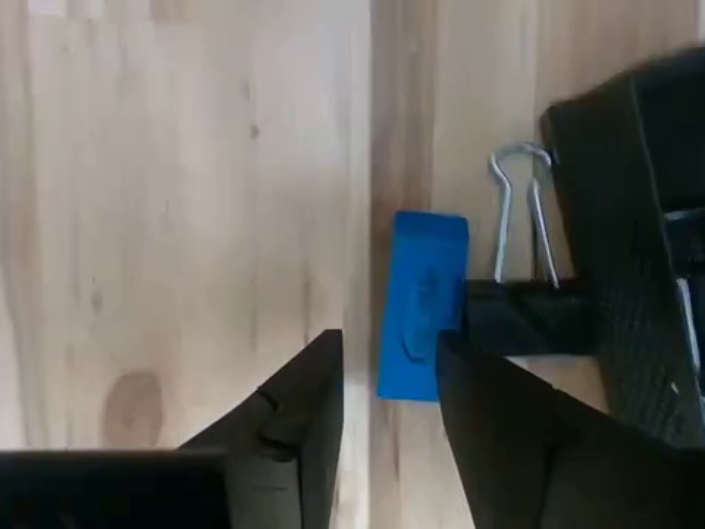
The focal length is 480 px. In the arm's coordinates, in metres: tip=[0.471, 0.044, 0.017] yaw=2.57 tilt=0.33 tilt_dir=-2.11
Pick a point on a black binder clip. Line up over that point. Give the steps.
Black binder clip: pixel (519, 315)
Where the gripper would land: (391, 336)
Error right in the image: about 0.032 m
Error up in the image: about 0.006 m
Image right, in the arm's axes = (cos(yaw), sin(yaw)) = (cos(2.57), sin(2.57)) = (-0.841, 0.541)
Image up, in the arm's axes = (-sin(yaw), cos(yaw)) = (-0.541, -0.841)
Move = error right * image right + error up * image up = 0.032 * (-0.841, 0.541) + 0.006 * (-0.541, -0.841) = (-0.030, 0.012) m
New position = tip + move = (0.471, 0.044) + (-0.030, 0.012) = (0.441, 0.056) m
Distance to move = sqrt((-0.030)^2 + 0.012^2) = 0.032 m
Lined up before the move (within 0.02 m)? 0.032 >= 0.02, so no
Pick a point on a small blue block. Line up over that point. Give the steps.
Small blue block: pixel (419, 303)
Where the gripper would land: (391, 336)
Error right in the image: about 0.007 m
Error up in the image: about 0.008 m
Image right, in the arm's axes = (cos(yaw), sin(yaw)) = (cos(2.57), sin(2.57)) = (-0.841, 0.541)
Image up, in the arm's axes = (-sin(yaw), cos(yaw)) = (-0.541, -0.841)
Move = error right * image right + error up * image up = 0.007 * (-0.841, 0.541) + 0.008 * (-0.541, -0.841) = (-0.010, -0.003) m
New position = tip + move = (0.471, 0.044) + (-0.010, -0.003) = (0.461, 0.041) m
Distance to move = sqrt((-0.010)^2 + (-0.003)^2) = 0.010 m
Lined up before the move (within 0.02 m)? 0.010 < 0.02, so yes
